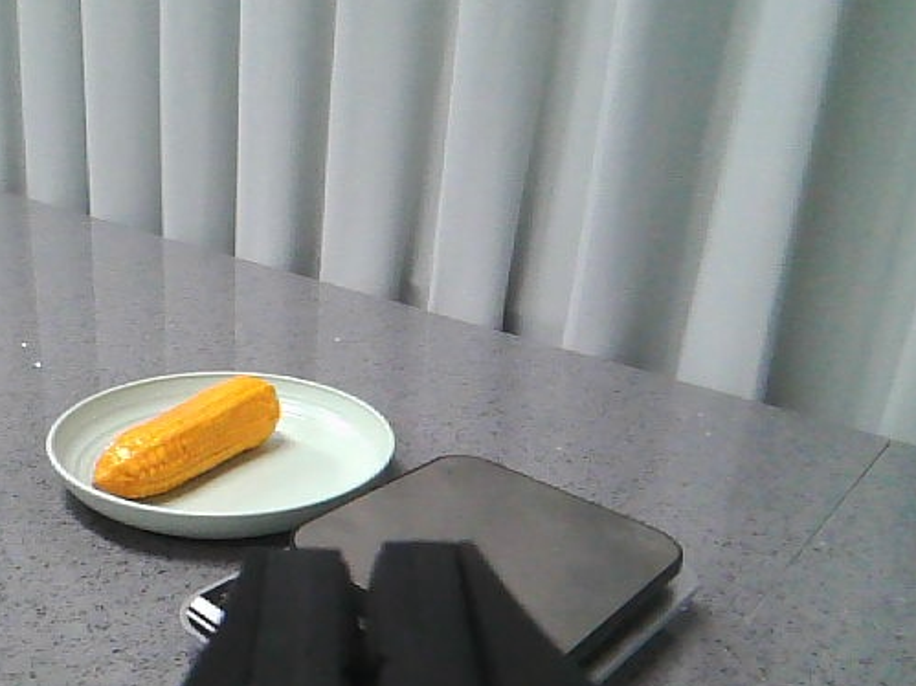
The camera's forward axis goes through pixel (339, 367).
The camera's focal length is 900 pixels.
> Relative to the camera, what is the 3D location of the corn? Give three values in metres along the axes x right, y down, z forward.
(-0.098, 0.047, 0.489)
